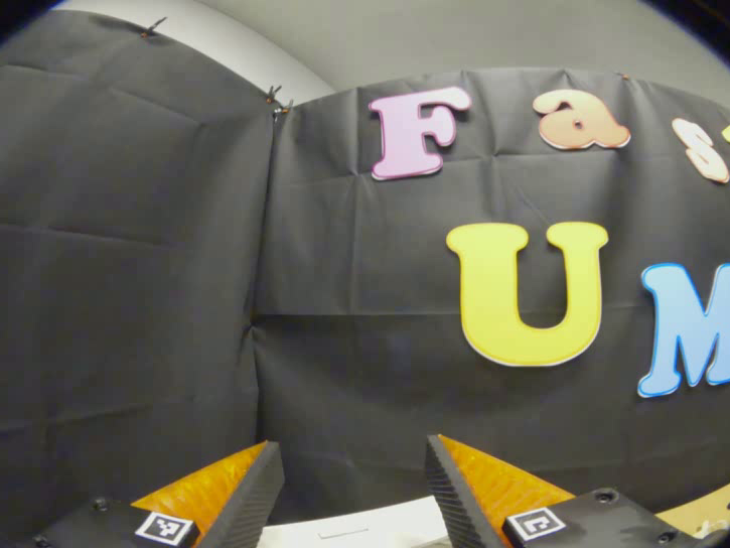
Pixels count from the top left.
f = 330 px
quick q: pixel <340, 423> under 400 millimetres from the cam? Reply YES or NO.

NO

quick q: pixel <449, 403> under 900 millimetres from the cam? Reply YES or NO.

YES

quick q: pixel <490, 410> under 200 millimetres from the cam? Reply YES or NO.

NO

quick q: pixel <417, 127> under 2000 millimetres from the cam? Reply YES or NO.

YES

